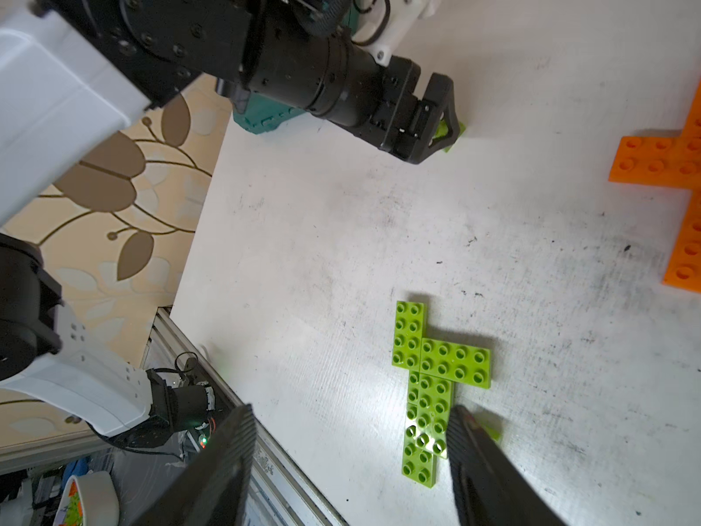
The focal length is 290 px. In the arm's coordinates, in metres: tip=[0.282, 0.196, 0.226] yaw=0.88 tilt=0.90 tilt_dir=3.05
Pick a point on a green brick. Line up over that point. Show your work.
Green brick: at (454, 362)
Going straight down, the gripper lands at: (489, 370)
Error right in the picture ≈ -0.028 m
Error up in the picture ≈ 0.004 m
Picture right, in the arm's axes = (cos(yaw), sin(yaw)) = (cos(0.88), sin(0.88)) = (0.637, 0.771)
Picture up, in the arm's axes = (-sin(yaw), cos(yaw)) = (-0.771, 0.637)
Move = error right × picture right + error up × picture up = -0.028 × (0.637, 0.771) + 0.004 × (-0.771, 0.637) = (-0.021, -0.019) m
Goal = tip + move = (0.282, 0.196) + (-0.021, -0.019) = (0.261, 0.177) m
Length of the move = √((-0.021)² + (-0.019)²) = 0.028 m
Already lined up (within 0.02 m)? 0.028 ≥ 0.02, so no
